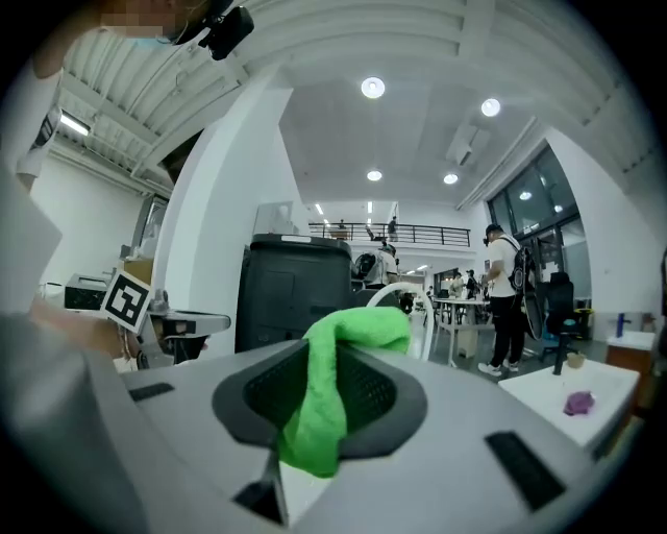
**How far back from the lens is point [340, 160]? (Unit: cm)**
Close to 447.7 centimetres.

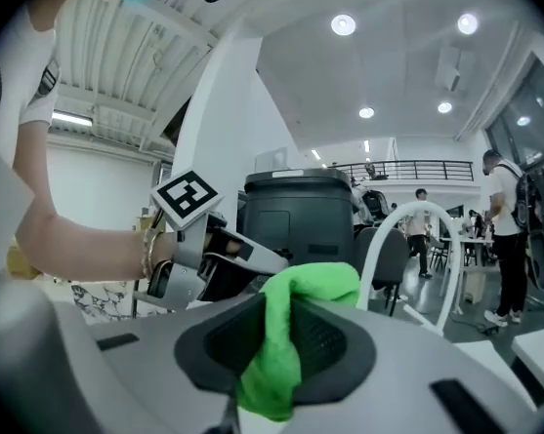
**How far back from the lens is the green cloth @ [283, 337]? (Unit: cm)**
Close to 8.9 centimetres.

